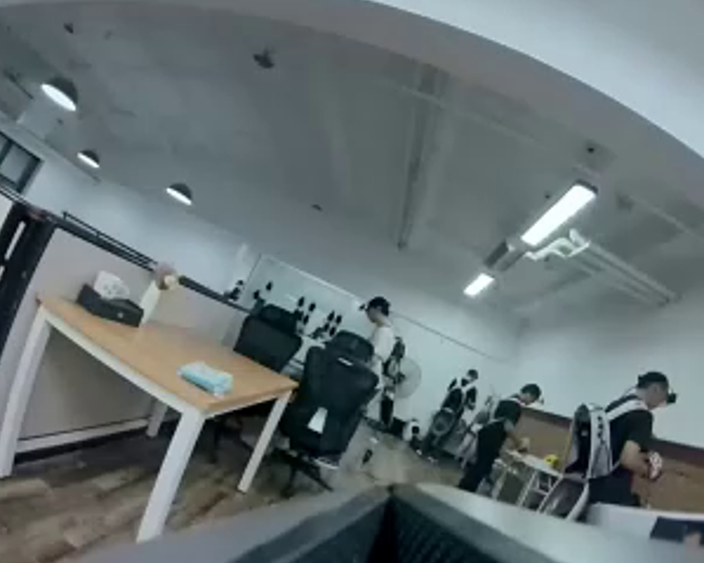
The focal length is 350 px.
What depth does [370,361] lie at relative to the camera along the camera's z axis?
239.0 centimetres

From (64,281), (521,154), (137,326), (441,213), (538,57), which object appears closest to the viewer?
(538,57)

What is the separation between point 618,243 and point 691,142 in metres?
2.557

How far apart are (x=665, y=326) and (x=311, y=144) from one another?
4783 mm

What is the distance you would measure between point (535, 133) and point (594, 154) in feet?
1.760

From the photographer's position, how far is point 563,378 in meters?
4.072

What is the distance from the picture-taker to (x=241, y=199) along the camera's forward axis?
6.450 meters

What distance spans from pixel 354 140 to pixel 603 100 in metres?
3.679

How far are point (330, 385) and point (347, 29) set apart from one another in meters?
1.945

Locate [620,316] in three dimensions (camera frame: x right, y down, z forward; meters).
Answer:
(3.023, 0.357, 3.366)

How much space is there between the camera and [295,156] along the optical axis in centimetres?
544.7

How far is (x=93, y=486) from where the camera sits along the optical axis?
1.268m

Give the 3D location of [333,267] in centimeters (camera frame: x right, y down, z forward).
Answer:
(-31.8, -24.1, 596.9)

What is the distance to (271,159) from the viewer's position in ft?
18.657

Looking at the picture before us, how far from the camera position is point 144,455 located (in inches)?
69.06

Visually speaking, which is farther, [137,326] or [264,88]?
[264,88]

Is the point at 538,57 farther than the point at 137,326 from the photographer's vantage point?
No

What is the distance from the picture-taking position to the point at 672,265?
2.667 meters

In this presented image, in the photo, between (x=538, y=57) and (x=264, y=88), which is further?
(x=264, y=88)

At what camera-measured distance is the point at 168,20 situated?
3.349m

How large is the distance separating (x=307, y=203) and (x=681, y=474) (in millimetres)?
6150

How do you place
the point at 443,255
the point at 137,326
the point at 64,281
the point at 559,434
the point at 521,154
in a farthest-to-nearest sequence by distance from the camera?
the point at 443,255
the point at 559,434
the point at 521,154
the point at 137,326
the point at 64,281

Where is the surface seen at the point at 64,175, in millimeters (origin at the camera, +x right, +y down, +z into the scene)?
(-5930, -2263, 6281)
